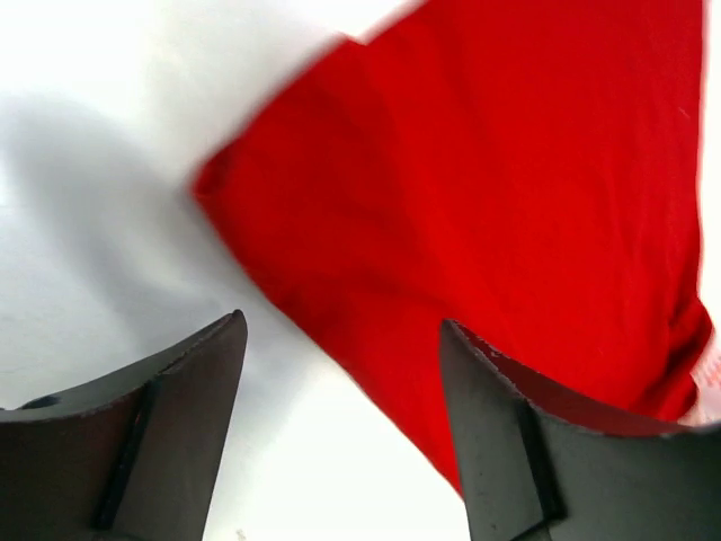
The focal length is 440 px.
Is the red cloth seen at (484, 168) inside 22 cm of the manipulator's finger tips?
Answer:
Yep.
